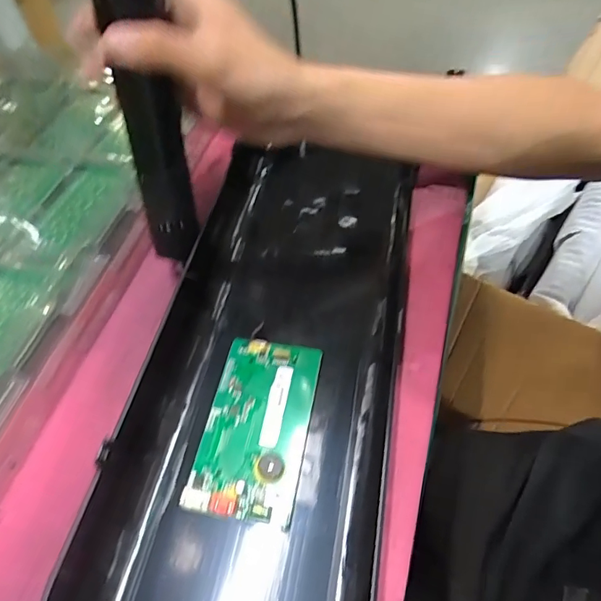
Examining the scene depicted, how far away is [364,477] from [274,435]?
56 millimetres

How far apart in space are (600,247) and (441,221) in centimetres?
47.9

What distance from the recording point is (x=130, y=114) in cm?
28.9

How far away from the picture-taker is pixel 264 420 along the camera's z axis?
0.28m

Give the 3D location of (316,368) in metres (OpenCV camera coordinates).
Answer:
(0.010, 0.043, 0.301)

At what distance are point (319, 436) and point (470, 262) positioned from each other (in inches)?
19.78

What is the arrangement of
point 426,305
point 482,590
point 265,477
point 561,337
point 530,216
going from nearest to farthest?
point 265,477, point 426,305, point 482,590, point 561,337, point 530,216

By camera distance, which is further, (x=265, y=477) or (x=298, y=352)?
(x=298, y=352)

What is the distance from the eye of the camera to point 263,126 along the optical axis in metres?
0.30

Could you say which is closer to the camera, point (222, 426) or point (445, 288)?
point (222, 426)

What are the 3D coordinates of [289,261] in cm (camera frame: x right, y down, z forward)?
(-1.0, -3.6, 44.5)

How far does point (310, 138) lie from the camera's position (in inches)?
12.34

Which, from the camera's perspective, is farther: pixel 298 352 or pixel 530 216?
pixel 530 216

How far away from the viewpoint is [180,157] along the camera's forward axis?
309 millimetres

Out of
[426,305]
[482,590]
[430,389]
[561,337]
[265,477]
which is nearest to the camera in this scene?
[265,477]

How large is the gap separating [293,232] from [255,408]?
0.20m

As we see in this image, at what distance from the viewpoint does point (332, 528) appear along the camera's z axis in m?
0.25

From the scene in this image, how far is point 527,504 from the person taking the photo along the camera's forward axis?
0.42m

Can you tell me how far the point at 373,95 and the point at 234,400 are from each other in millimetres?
208

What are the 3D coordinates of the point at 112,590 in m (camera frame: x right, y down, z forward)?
(-0.095, 0.146, 0.239)

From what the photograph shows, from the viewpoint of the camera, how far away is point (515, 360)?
0.61 m

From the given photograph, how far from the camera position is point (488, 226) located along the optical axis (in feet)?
2.39

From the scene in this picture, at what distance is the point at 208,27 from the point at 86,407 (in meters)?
0.25
